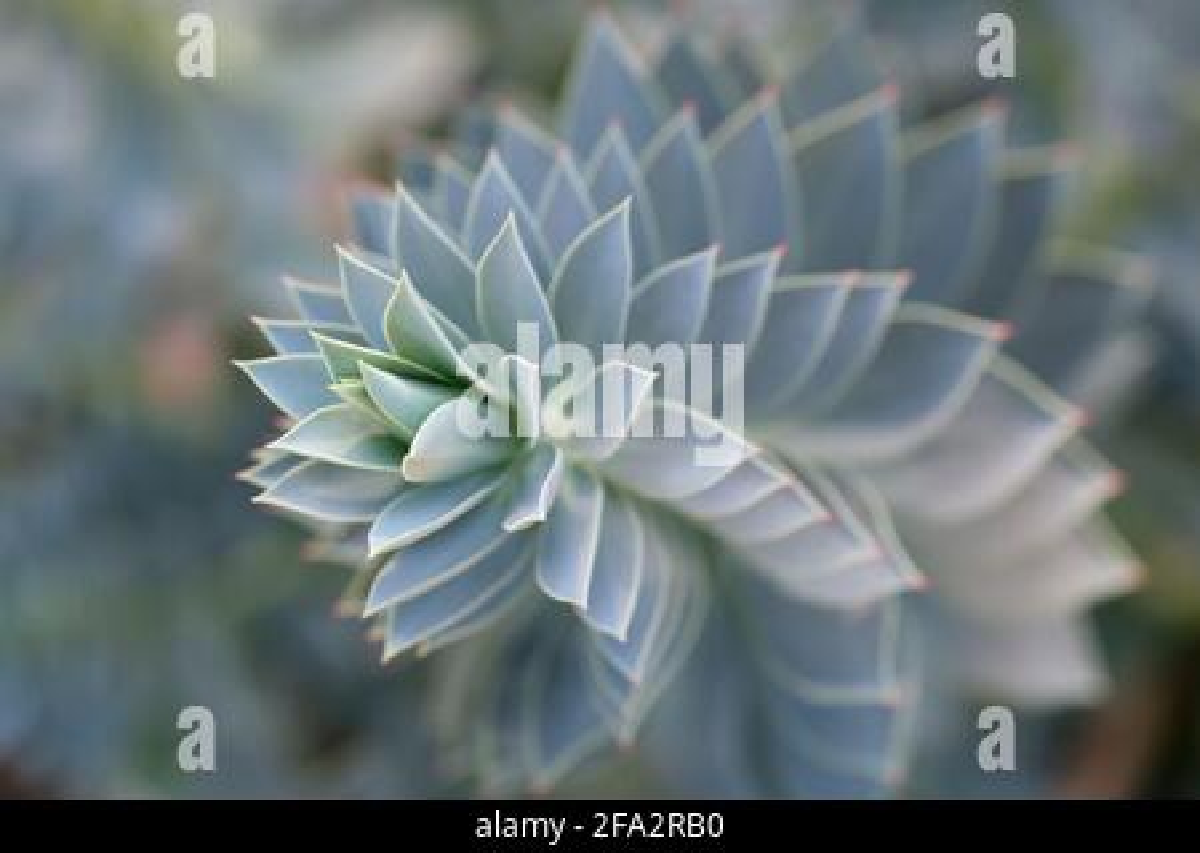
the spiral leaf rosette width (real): 7.0 centimetres
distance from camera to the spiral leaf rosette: 20.2 centimetres
